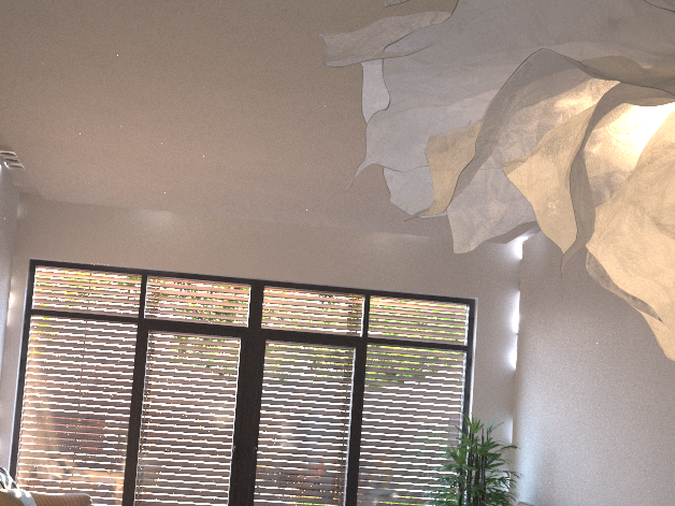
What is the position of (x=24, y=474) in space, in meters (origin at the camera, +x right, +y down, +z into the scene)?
(-3.08, 2.16, 9.06)

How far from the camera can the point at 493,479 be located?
29.3 ft

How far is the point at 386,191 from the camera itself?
8.04m

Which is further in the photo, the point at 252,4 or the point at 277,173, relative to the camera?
the point at 277,173

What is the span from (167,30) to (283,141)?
1837 millimetres

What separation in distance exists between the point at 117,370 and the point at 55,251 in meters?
1.32

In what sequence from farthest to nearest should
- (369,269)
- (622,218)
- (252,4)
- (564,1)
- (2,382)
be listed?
(369,269) → (2,382) → (252,4) → (622,218) → (564,1)

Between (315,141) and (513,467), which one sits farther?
(513,467)

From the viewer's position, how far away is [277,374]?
9629mm

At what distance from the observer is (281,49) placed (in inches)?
210

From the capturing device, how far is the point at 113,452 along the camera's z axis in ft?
30.3

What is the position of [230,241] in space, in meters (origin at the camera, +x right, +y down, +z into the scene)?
(-1.08, -0.12, 9.63)

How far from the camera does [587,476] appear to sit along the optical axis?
7789 mm

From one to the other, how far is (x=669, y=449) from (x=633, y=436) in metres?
0.54

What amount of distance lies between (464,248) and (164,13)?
147 inches

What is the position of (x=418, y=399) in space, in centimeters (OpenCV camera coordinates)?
(84, 151, 981)

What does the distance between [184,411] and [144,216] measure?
2.00 meters

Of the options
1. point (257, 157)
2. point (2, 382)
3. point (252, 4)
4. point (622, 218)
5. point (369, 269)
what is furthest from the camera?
point (369, 269)

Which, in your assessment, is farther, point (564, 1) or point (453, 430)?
point (453, 430)

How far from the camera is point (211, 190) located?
8.37 metres

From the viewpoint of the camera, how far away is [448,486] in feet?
31.8

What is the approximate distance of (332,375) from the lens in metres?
9.72

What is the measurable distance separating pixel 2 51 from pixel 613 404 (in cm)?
510
